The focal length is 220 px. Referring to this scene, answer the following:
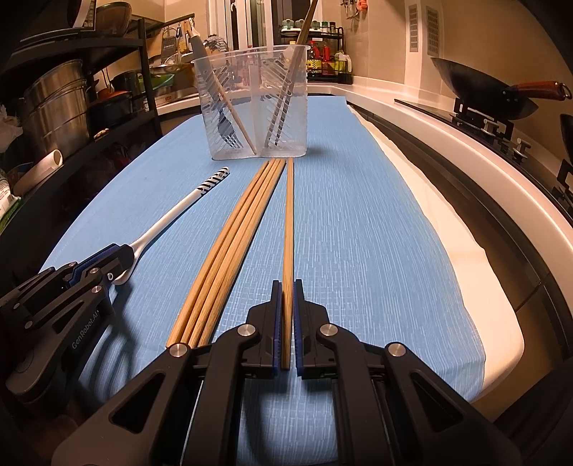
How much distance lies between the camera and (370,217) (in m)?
0.182

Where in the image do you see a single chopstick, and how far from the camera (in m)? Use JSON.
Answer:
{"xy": [288, 222], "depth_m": 0.181}

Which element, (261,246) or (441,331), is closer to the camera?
(441,331)

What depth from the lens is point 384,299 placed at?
0.122 m

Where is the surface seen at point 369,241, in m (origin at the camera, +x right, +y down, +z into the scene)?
(0.064, 0.005, 0.160)

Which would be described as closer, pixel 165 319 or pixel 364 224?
pixel 165 319

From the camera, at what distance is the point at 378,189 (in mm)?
218

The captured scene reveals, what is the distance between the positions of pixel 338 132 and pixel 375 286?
1.074 feet

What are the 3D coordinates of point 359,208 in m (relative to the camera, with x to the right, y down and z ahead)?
(0.066, -0.024, 0.192)

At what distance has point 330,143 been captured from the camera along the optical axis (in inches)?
12.77

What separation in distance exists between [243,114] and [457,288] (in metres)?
0.299

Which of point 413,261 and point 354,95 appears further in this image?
point 354,95

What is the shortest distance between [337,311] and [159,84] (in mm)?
1505

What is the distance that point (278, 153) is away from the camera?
0.941 feet

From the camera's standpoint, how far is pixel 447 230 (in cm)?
16.4

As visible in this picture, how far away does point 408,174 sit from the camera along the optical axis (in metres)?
0.249

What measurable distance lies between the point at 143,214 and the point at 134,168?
0.658ft

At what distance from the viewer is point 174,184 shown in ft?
0.827
